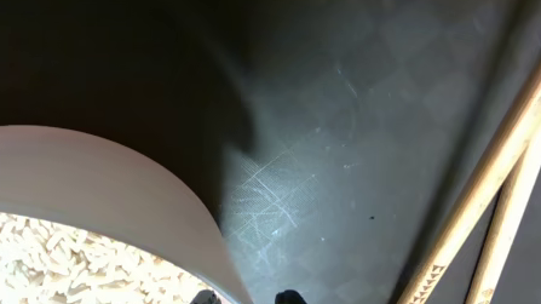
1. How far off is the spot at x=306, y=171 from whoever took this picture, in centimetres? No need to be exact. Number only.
12
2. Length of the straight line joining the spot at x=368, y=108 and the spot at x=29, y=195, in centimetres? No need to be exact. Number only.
9
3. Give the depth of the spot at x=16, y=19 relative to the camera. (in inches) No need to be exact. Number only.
3
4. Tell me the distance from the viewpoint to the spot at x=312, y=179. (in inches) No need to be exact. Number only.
5
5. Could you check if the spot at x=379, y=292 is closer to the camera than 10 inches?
yes
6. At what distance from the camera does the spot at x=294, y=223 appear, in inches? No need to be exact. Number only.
5
